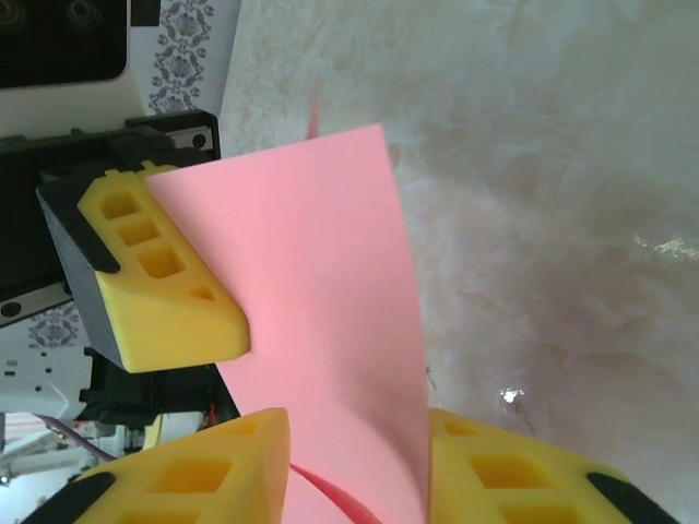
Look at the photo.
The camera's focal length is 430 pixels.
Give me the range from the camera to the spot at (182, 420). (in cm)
65.8
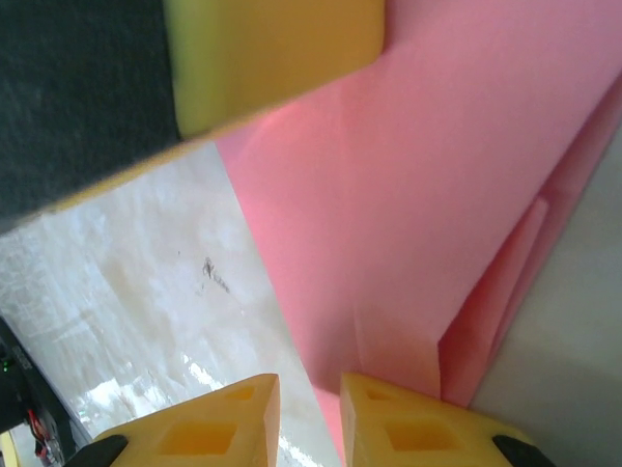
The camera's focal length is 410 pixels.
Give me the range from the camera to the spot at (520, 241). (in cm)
6.0
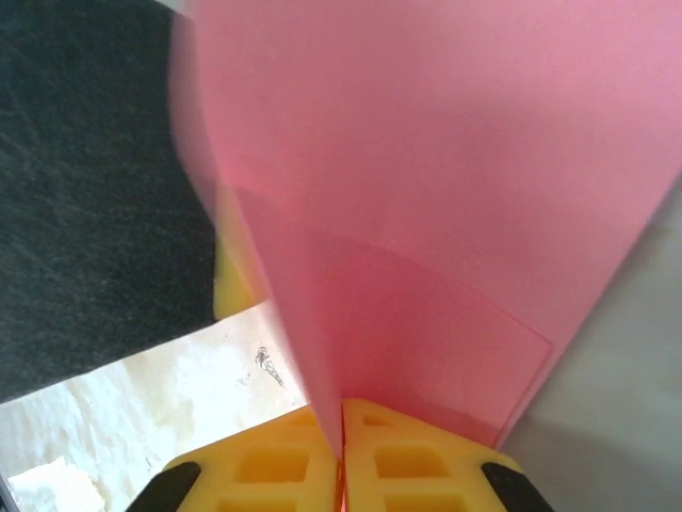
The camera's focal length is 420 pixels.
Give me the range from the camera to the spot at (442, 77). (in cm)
8.5
